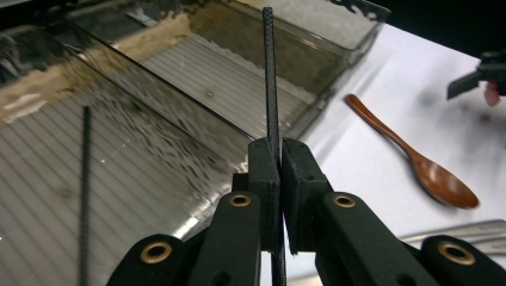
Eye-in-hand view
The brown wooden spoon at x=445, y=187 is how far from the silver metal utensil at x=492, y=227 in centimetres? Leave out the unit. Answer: 5.0
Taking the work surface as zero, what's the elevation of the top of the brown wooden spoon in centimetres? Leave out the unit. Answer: 1.6
